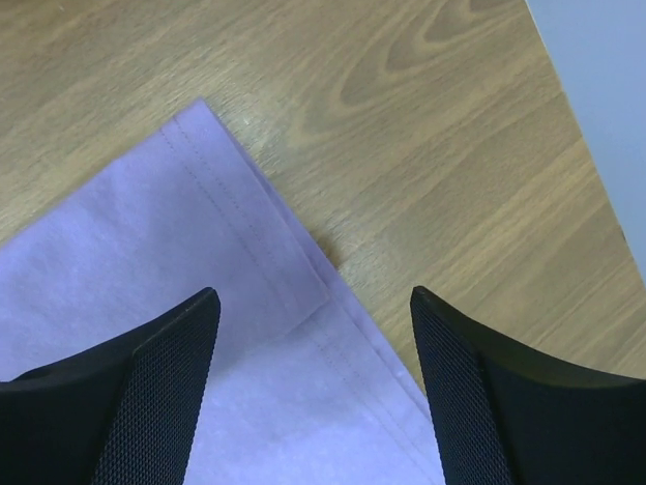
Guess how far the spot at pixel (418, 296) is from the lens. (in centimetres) Somewhere near 14.0 cm.
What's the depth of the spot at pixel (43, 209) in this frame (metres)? It's roughly 0.151 m from the lens.
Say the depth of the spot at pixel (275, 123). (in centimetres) Looks like 17.0 cm.
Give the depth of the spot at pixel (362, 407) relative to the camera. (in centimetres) The depth is 20.1 cm.
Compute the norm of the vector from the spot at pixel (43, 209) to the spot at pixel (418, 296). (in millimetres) I get 140 mm.
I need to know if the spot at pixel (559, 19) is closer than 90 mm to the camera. No.
